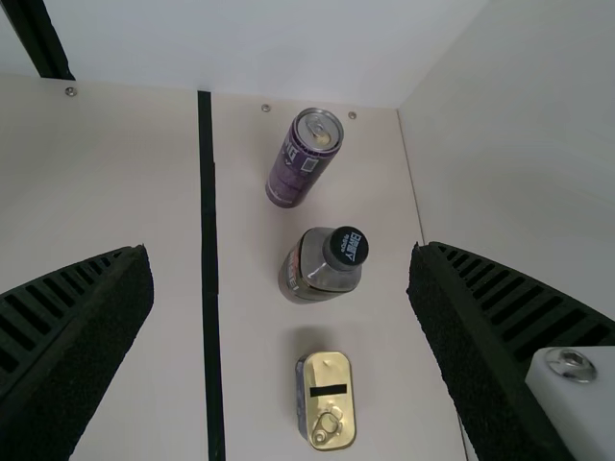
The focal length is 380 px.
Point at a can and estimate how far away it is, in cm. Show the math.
Position in the image: (314, 136)
Opposite edges: (280, 148), (325, 168)
Apparent size = √((325 − 280)² + (168 − 148)²) = 49 px
Real size ≈ 5.5 cm
Distance = focal length × real size ÷ apparent size = 380 × 5.5 ÷ 49 = 42.7 cm
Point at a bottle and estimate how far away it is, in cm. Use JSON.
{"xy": [321, 268], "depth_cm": 36.0}
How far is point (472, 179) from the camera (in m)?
0.48
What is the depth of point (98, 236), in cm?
43.9
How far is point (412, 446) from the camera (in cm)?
46.5
